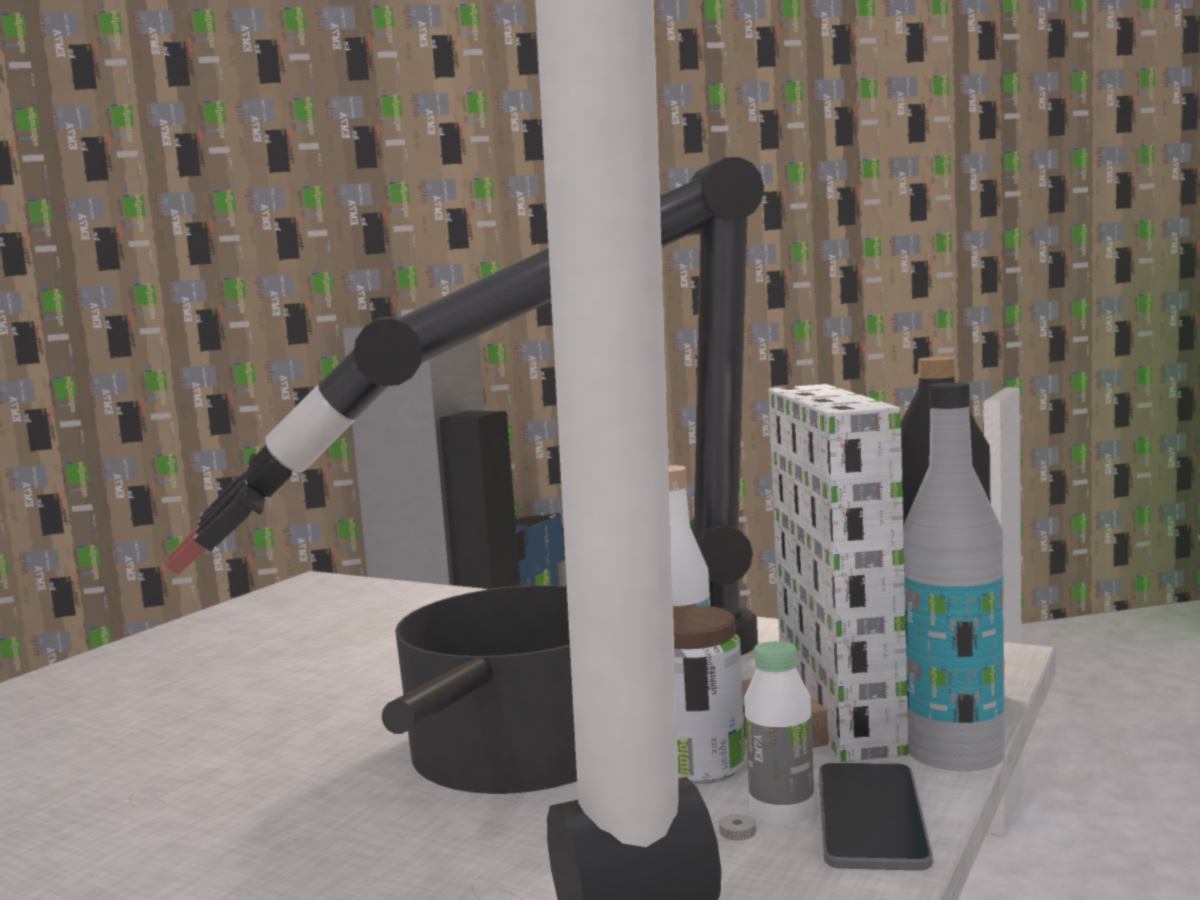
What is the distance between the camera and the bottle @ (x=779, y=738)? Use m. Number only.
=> 0.798
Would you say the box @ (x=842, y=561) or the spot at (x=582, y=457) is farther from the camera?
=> box @ (x=842, y=561)
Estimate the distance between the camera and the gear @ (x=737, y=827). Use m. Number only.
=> 0.793
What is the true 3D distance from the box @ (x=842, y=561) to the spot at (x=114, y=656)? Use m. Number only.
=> 0.884
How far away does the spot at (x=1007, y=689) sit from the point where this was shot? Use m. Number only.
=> 1.028
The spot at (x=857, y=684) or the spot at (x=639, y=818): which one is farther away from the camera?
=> spot at (x=857, y=684)
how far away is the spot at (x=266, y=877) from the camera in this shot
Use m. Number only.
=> 0.782
